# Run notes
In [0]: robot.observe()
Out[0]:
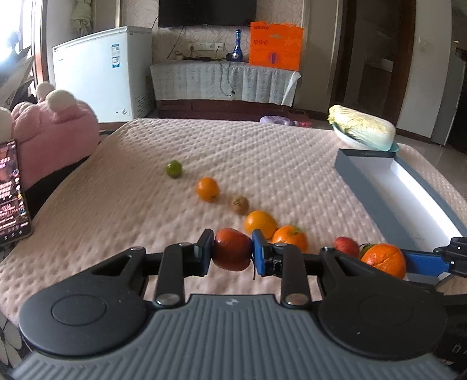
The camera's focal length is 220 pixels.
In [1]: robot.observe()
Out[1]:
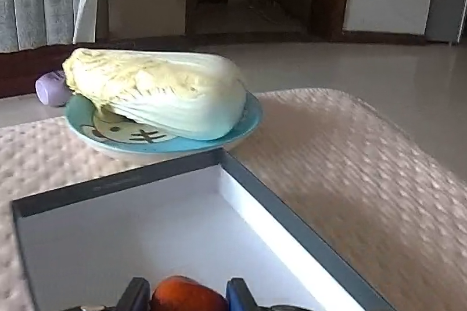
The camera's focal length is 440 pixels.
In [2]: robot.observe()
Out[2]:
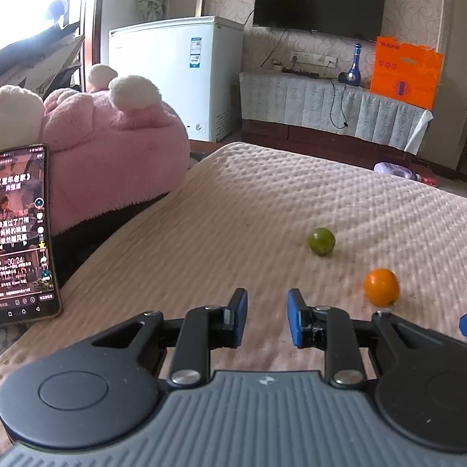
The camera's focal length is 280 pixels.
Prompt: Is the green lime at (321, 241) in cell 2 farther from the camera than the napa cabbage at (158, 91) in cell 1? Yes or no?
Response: no

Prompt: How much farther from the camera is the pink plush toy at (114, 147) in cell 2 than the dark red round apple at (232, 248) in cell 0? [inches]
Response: 4.0 inches

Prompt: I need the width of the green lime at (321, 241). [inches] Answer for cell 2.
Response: around 1.1 inches

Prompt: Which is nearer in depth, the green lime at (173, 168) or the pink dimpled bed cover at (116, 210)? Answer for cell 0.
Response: the pink dimpled bed cover

